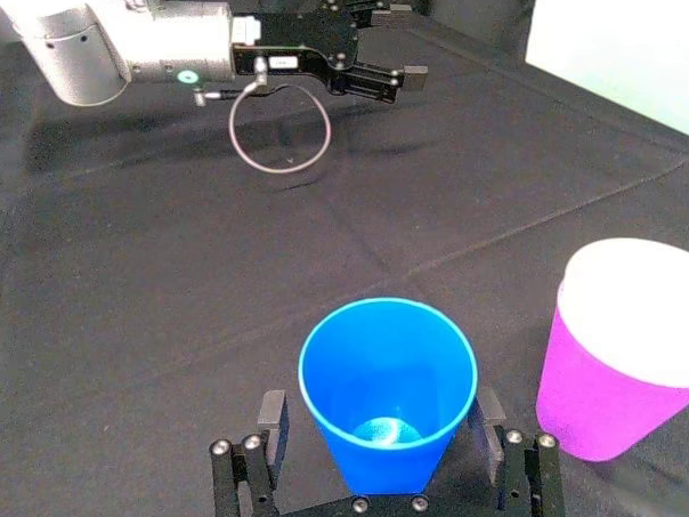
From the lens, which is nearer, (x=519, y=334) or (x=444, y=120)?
(x=519, y=334)

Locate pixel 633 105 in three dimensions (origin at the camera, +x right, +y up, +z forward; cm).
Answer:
(48.3, 25.6, 74.3)

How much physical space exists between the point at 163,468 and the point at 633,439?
219mm

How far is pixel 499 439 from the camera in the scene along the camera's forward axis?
15.4cm

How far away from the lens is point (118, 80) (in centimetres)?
35.0

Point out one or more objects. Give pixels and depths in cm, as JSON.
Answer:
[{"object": "blue cup", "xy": [386, 388], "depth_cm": 21.5}, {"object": "purple cup", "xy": [606, 395], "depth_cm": 16.6}]

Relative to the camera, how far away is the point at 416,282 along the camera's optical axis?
0.996 ft

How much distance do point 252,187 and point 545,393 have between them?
28.9 cm

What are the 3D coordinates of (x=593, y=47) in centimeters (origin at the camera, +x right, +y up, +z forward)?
(43.7, 37.0, 78.3)

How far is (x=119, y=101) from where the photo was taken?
0.555 meters

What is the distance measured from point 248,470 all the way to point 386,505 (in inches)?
1.99

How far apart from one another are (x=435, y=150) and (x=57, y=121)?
0.429 meters

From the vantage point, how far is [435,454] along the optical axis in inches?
6.44

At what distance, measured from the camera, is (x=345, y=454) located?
6.15 inches

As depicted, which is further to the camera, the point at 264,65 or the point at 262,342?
the point at 264,65

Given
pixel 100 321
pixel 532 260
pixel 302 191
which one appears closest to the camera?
pixel 100 321

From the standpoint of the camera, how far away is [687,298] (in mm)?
166

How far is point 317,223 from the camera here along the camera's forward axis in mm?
358
